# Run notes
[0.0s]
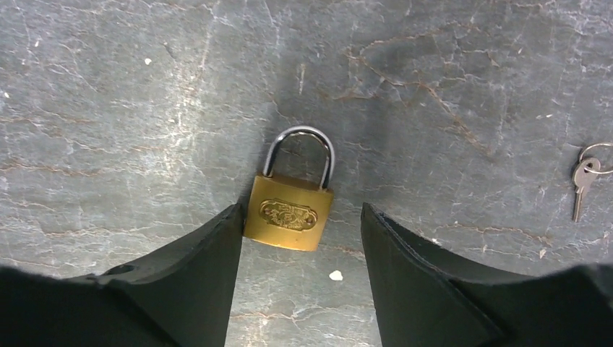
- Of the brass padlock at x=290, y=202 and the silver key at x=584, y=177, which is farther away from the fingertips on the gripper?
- The silver key
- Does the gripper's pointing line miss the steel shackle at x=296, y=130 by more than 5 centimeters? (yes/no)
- No
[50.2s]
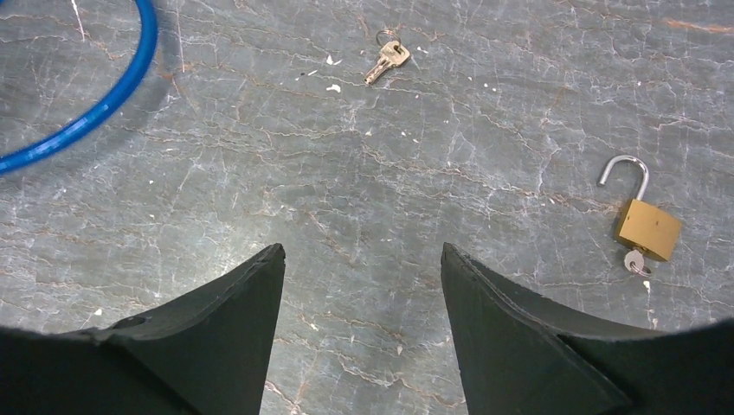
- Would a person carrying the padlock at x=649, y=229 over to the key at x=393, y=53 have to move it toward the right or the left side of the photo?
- Left
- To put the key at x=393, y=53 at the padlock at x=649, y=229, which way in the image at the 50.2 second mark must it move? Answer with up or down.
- Down
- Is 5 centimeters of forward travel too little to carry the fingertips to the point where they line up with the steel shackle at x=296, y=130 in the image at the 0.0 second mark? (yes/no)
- No
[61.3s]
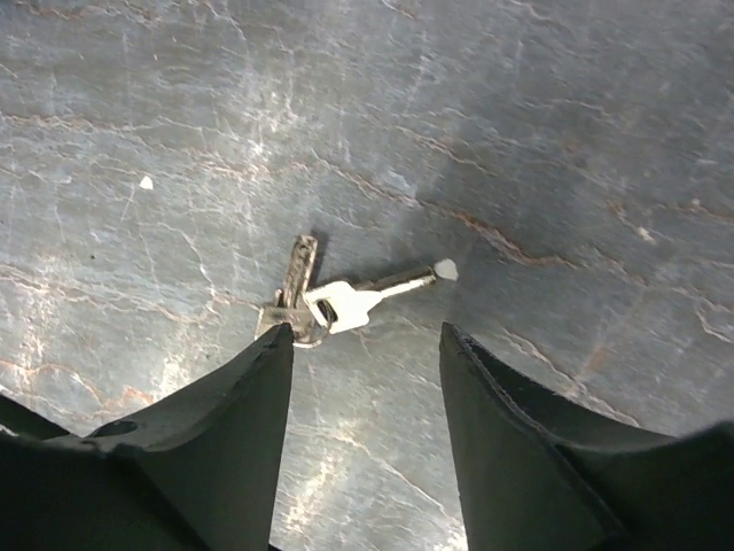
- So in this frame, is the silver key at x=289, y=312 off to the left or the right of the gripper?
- Left
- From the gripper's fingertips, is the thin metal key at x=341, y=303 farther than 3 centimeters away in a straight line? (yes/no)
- No
